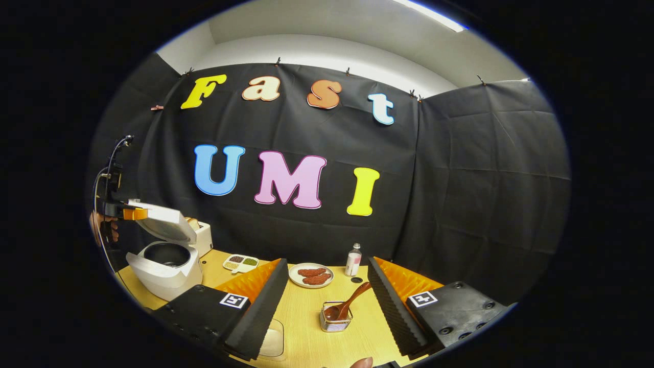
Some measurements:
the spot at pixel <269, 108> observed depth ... 81 centimetres.
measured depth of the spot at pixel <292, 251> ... 87 centimetres.
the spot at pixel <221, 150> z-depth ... 74 centimetres.
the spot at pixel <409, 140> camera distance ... 107 centimetres.
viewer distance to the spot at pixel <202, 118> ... 66 centimetres.
